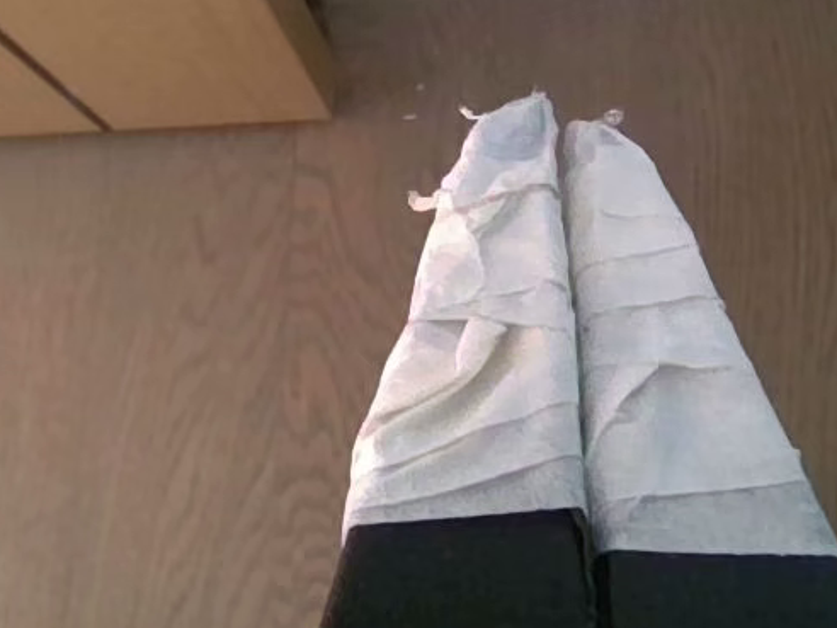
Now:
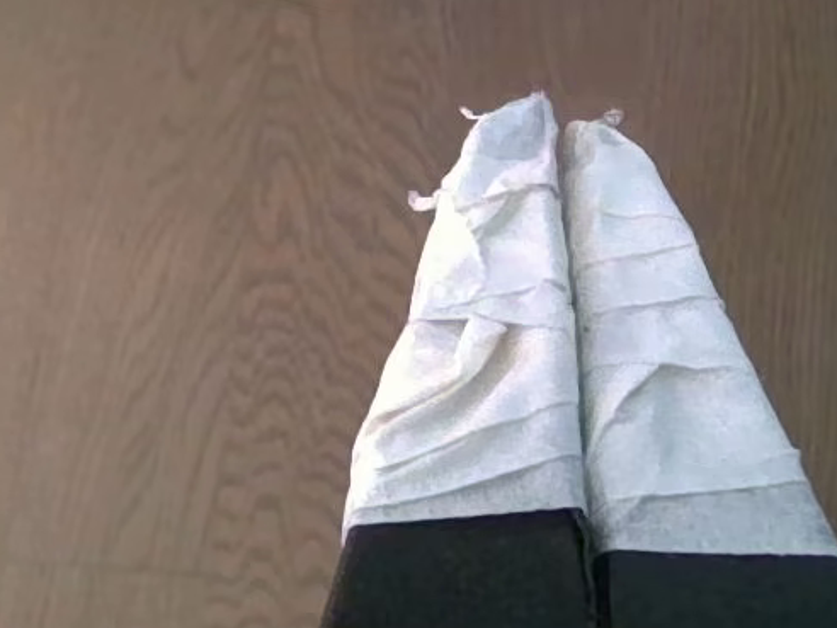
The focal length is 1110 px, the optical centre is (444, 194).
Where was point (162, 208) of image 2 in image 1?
[189, 403]
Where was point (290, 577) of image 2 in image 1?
out of view
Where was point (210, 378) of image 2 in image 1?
[249, 586]
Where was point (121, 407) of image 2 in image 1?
[159, 622]
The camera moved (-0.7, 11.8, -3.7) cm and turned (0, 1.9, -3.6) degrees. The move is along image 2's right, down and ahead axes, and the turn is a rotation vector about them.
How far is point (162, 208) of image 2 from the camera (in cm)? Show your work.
In image 1: (189, 403)
Lens distortion: small
Corrected for the turn = (189, 403) rotated by (0, -1.9, 3.6) degrees = (137, 387)
Disparity in y = 387 - 208 = 179 px
Pixels from centre = 387 - 194 = 193 px
Depth = (focal length · move down - pixels from centre · move ahead) / disparity = (1110 · 11.8 - 193 · (-3.7)) / 179 = (13098 - (-714.1)) / 179 = 13812.1 / 179 = 77.2 cm
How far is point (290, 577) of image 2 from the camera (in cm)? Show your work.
In image 1: out of view, so can't triangulate
Depth ≈ 69.9 cm
